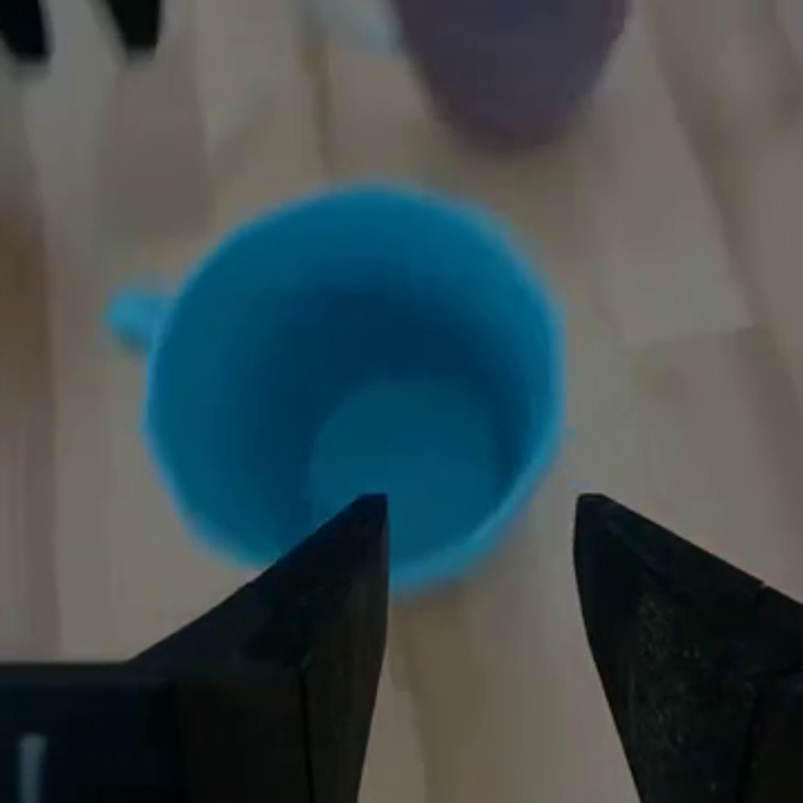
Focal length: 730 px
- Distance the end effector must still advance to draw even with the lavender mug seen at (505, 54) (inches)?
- For the fingertips to be even with the lavender mug seen at (505, 54), the arm must advance 5.4 in.
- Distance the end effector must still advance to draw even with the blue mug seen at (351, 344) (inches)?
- For the fingertips to be even with the blue mug seen at (351, 344), the arm must advance 4.5 in.
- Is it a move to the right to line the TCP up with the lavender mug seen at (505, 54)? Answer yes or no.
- Yes
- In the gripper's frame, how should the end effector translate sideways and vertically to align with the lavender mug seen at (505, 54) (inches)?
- To line the gripper up with the lavender mug seen at (505, 54) in its own frame, it should move 0.5 in to the right and 3.2 in up.
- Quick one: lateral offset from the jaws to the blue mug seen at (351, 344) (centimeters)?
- To line the gripper up with the blue mug seen at (351, 344), it needs to move 3.4 cm to the left.
